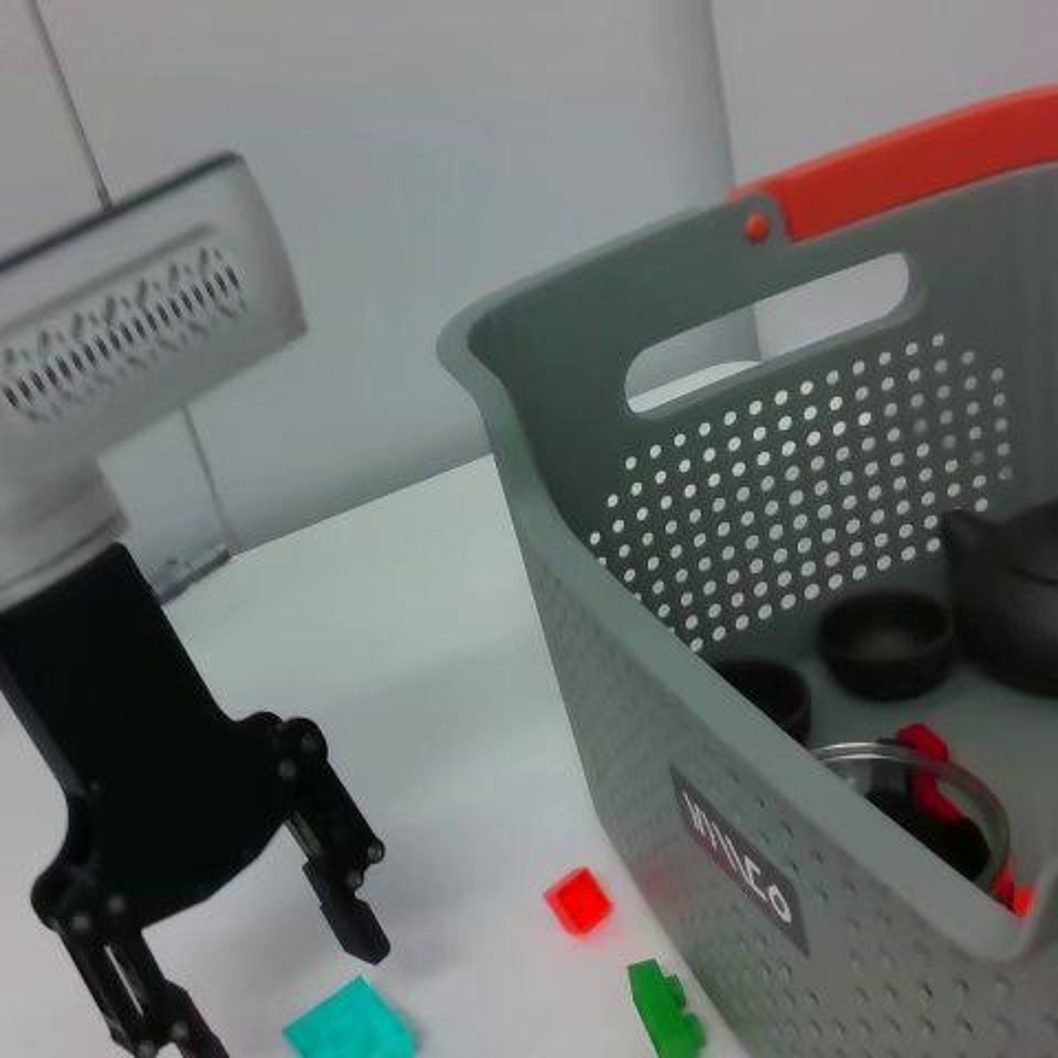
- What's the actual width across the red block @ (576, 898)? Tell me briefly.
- About 1.9 centimetres across.
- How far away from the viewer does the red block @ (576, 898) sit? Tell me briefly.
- Close to 44.9 centimetres.
